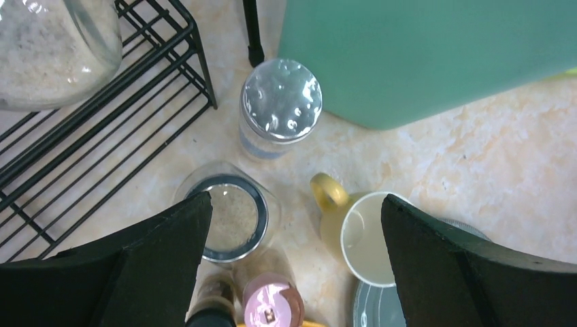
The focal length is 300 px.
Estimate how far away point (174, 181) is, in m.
0.323
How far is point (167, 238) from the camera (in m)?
0.100
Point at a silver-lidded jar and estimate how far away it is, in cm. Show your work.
Position in the image: (281, 95)
Edges: (240, 109), (321, 109)
Size in the image = 321 − 240 = 81 px
Actual size ≈ 5.5 cm
Depth = focal length × actual size / size in the image = 300 × 5.5 / 81 = 20.4 cm
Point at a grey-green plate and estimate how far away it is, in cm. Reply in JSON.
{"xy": [377, 311], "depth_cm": 33.6}
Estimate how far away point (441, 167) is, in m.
0.385
